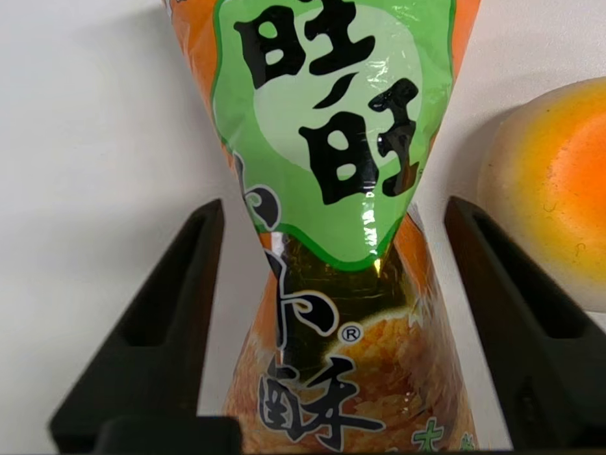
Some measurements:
the spot at (322, 186) distance from lens (m):
0.086
nearer to lens (the cookie at (334, 156) / the spot at (23, 23)):
cookie at (334, 156)
lens-to-spot at (391, 91) distance (m):
0.085
the spot at (432, 51) vs the spot at (49, 14) closest:
spot at (432, 51)
the spot at (91, 206) distance from viewpoint (m):
0.203
the spot at (150, 249) z distance from camera (m):
0.193
